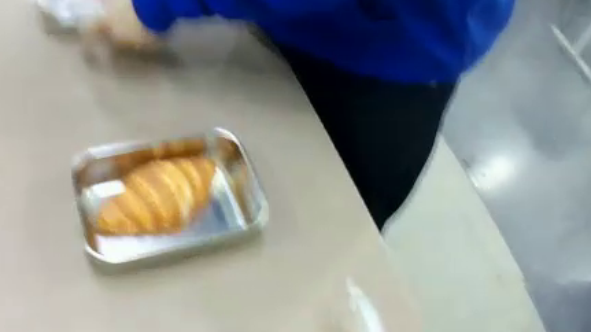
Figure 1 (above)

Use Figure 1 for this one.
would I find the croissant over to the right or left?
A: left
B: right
A: left
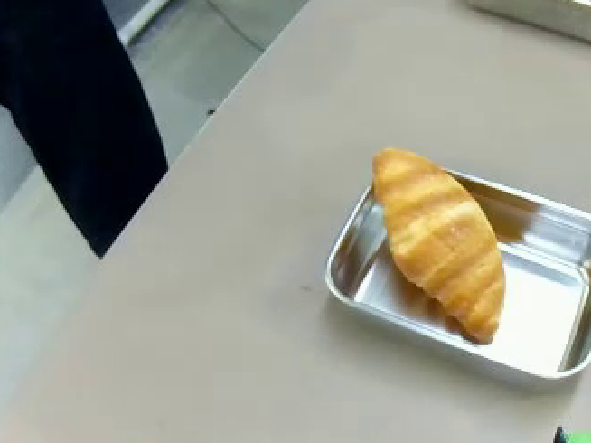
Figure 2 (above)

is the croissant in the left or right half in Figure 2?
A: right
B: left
A: right
